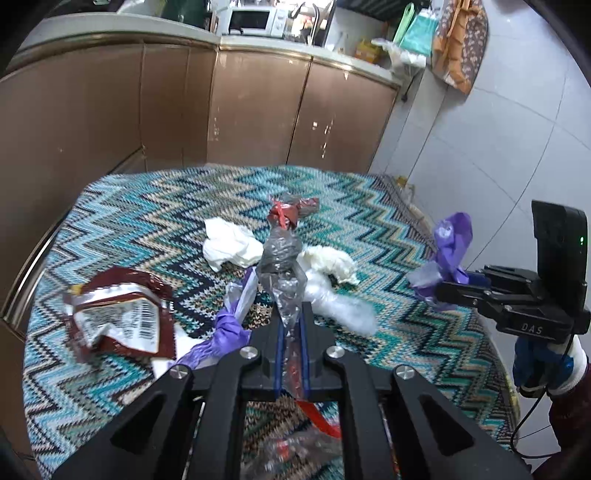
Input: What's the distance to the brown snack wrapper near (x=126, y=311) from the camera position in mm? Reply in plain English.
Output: 137 millimetres.
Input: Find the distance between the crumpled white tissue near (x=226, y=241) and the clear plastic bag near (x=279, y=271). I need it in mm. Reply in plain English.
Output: My estimate is 121 millimetres.
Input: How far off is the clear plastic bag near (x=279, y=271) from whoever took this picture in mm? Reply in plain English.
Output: It's roughly 127 millimetres from the lens.
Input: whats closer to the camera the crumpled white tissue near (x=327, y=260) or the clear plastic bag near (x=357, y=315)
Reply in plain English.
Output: The closer one is the clear plastic bag.
